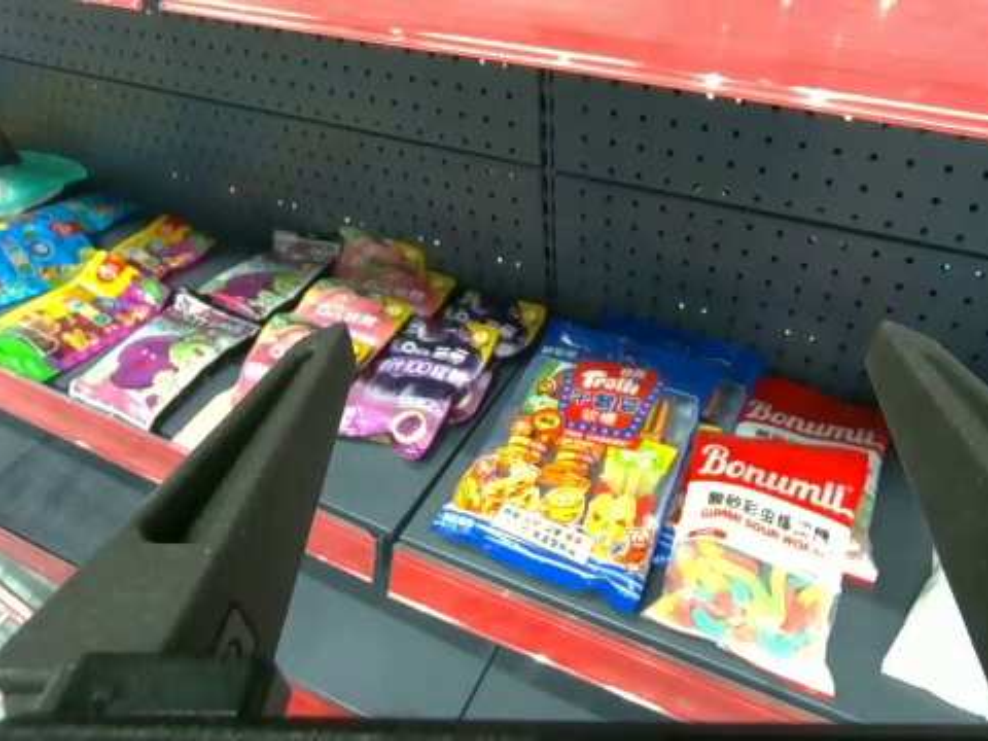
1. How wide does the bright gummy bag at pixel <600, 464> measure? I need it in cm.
16.2 cm
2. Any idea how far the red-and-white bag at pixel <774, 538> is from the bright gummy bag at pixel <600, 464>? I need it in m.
0.136 m
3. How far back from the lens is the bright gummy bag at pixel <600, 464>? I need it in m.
0.520 m
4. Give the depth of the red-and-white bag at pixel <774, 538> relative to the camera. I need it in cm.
47.2 cm
